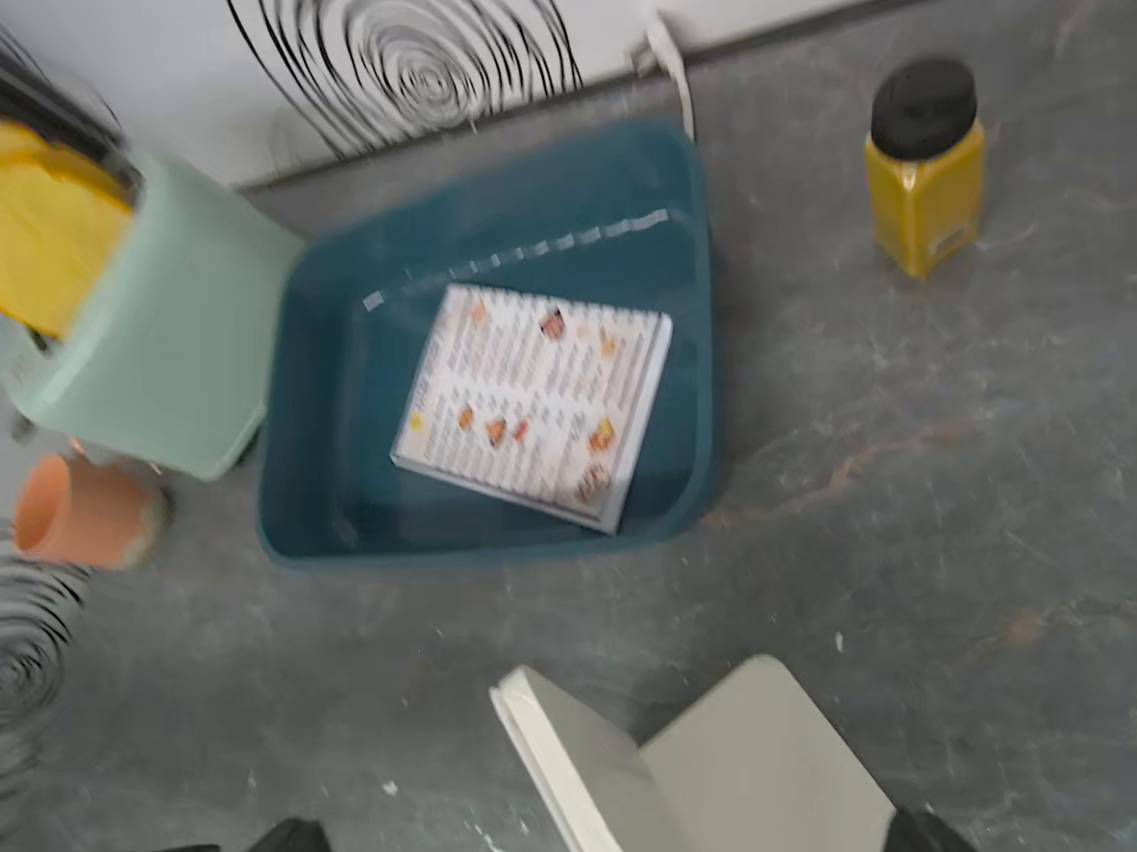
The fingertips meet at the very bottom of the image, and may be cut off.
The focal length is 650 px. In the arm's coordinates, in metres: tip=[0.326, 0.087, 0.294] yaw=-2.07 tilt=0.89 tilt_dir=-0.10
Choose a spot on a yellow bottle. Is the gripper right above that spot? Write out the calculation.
Yellow bottle: pixel (924, 148)
Going straight down, the gripper lands at: (843, 761)
Offset right in the image ≈ 0.074 m
Offset up in the image ≈ 0.246 m
Image right, in the arm's axes = (cos(yaw), sin(yaw)) = (cos(-2.07), sin(-2.07)) = (-0.479, -0.878)
Image up, in the arm's axes = (-sin(yaw), cos(yaw)) = (0.878, -0.479)
Move = offset right · image right + offset up · image up = 0.074 · (-0.479, -0.878) + 0.246 · (0.878, -0.479) = (0.181, -0.183) m
New position = tip + move = (0.326, 0.087) + (0.181, -0.183) = (0.507, -0.096) m
Distance to move = √(0.181² + (-0.183)²) = 0.257 m
Lined up (within 0.02 m)? 0.257 ≥ 0.02, so no
